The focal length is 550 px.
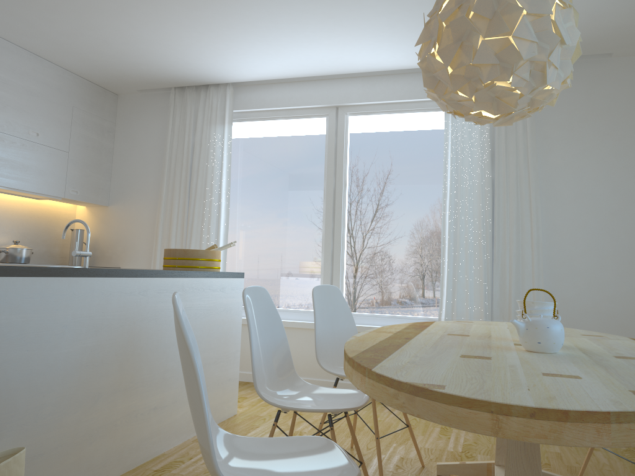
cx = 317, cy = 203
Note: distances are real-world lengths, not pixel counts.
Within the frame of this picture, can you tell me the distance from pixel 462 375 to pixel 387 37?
3163 millimetres

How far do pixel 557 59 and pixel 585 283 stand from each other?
2.63 meters

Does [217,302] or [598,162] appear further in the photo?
[598,162]

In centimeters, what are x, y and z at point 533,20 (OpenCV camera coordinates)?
(77, -65, 196)

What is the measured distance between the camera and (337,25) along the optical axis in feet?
12.7

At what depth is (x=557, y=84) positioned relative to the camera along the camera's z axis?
2.07m

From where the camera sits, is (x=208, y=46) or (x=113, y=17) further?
(x=208, y=46)

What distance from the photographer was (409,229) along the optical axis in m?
4.64

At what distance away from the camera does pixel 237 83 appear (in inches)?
205

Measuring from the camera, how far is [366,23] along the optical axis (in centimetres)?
383

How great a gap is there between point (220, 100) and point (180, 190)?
93 cm

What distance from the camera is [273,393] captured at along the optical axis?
2.20 m

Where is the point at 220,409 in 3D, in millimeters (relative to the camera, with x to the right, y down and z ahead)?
(-616, 1312, 3483)

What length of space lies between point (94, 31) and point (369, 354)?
3.53 m

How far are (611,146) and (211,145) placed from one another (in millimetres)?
3371

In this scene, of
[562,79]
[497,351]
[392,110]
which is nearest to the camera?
[497,351]

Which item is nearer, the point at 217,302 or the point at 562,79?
the point at 562,79

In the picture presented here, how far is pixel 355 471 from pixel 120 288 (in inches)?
62.2

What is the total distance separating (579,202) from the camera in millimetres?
4192

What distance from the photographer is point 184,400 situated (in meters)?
3.08

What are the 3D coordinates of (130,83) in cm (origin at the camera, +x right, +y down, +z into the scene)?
(-179, -115, 525)

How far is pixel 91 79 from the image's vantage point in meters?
5.17

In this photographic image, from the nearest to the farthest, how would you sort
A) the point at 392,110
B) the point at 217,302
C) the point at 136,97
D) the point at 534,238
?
the point at 217,302 → the point at 534,238 → the point at 392,110 → the point at 136,97
